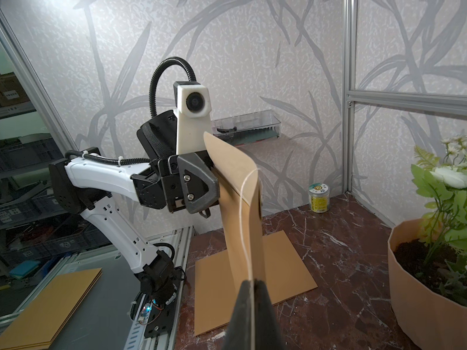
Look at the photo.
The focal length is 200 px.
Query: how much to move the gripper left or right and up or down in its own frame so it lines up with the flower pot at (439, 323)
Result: right 30.6 centimetres, then down 25.6 centimetres
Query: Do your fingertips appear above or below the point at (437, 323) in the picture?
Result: above
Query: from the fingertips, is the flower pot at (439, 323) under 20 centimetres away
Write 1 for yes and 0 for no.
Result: 0
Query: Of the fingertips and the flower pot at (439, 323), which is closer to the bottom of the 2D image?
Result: the flower pot at (439, 323)
